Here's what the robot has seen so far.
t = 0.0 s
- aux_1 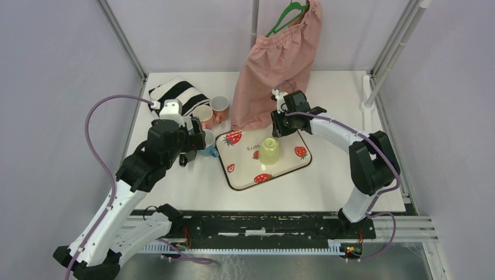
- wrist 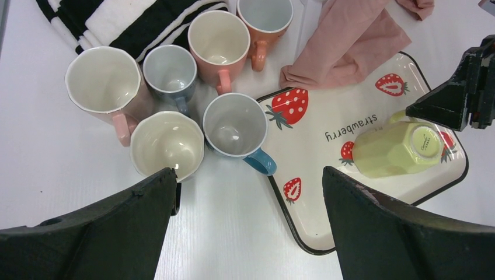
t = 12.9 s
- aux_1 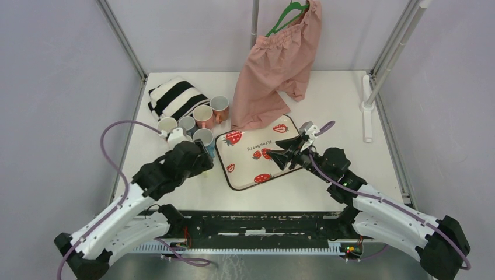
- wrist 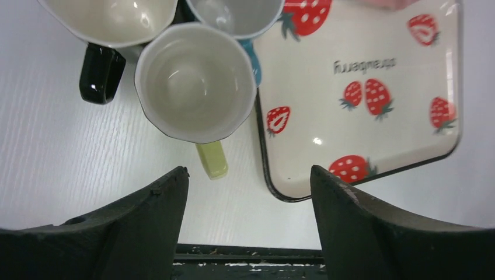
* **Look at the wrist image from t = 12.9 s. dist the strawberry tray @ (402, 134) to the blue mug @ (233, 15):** 30.6 cm.
